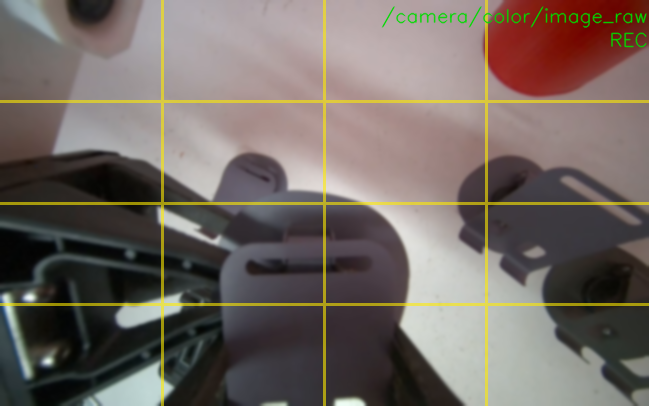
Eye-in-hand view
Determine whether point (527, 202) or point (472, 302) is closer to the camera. Should be point (527, 202).
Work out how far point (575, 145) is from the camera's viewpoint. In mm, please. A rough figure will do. Roughly 213 millimeters.
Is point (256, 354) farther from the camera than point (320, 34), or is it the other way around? Point (320, 34) is deeper.
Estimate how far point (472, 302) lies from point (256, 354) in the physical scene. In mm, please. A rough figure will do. approx 224 millimeters
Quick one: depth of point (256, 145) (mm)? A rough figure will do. 269 millimeters from the camera.
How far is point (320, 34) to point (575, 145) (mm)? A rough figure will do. Close to 278 millimeters.
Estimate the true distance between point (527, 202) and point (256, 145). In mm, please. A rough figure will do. About 252 millimeters.
